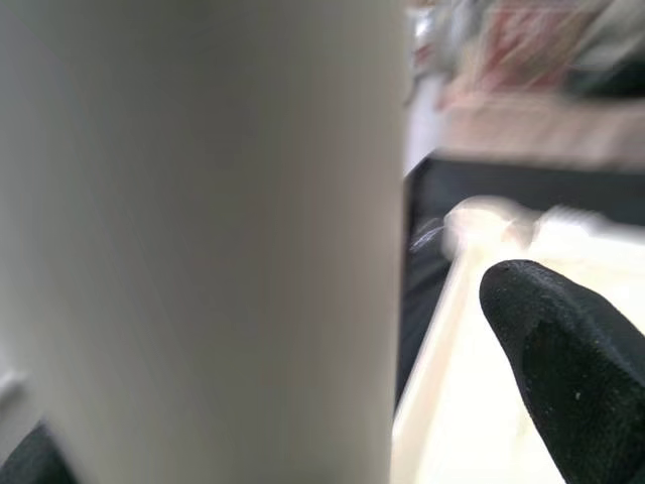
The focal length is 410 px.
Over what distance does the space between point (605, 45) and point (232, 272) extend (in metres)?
1.044

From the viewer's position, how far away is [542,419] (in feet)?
0.232

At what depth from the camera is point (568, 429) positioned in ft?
0.217

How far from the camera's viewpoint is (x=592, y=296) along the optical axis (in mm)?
70

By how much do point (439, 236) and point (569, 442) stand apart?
358mm

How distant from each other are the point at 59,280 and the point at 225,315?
1.7cm

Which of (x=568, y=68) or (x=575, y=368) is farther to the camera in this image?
(x=568, y=68)

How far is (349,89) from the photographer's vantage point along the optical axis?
1.62 inches

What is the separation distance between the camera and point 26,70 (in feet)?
0.117

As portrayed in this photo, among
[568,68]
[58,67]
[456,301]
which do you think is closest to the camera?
[58,67]

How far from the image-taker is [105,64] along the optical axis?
0.035 meters

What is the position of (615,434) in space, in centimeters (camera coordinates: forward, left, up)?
(5.8, -4.1, -2.8)

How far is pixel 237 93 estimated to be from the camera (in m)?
0.037

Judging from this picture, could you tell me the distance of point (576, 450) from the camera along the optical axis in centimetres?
6.5

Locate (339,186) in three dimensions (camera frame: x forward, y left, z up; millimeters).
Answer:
(43, -1, 5)

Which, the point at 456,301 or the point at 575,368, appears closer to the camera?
the point at 575,368

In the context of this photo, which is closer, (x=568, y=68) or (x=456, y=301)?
(x=456, y=301)

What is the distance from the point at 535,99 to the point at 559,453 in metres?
0.970

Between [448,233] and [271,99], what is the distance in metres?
0.399

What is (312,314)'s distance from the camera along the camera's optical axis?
0.045m

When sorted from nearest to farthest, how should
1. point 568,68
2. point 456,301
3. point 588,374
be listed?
point 588,374 → point 456,301 → point 568,68

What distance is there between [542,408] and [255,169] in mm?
66

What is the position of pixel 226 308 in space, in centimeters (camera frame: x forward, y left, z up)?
(4.1, 1.0, -0.7)
